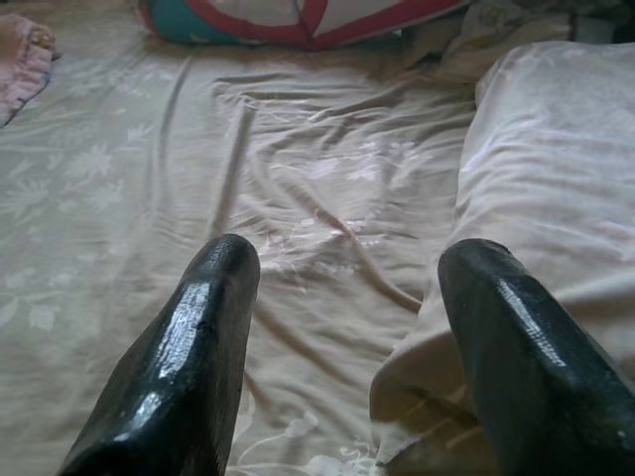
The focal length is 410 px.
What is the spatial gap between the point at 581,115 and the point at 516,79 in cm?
13.5

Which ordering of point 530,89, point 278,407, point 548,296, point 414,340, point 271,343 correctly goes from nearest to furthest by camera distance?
point 548,296, point 414,340, point 278,407, point 271,343, point 530,89

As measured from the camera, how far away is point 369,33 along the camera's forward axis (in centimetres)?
81.4

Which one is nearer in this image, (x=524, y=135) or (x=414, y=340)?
(x=414, y=340)

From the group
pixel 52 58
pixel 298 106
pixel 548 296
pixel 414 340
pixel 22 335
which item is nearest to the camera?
pixel 548 296

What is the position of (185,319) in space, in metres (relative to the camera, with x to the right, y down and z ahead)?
(-0.022, 0.013, 0.063)

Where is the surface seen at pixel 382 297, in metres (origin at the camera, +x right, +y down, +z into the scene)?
(0.071, 0.066, 0.444)

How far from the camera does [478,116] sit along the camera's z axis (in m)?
0.577

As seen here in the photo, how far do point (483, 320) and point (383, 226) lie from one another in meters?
0.436

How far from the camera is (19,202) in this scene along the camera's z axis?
0.606 meters

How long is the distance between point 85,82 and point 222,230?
24.56 inches

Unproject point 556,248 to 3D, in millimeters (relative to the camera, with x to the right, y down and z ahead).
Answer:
(195, 7, 320)

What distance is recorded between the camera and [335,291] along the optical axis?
45.2 cm

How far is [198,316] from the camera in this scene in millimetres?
64

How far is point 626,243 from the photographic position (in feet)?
1.026

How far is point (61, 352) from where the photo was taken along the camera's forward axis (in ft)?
1.392

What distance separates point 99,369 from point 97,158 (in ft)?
1.352

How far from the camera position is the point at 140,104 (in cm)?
78.7

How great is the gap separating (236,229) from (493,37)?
609mm

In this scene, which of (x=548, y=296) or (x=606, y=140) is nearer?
(x=548, y=296)

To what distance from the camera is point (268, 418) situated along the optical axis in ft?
1.179

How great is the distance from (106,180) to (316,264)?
39.1cm
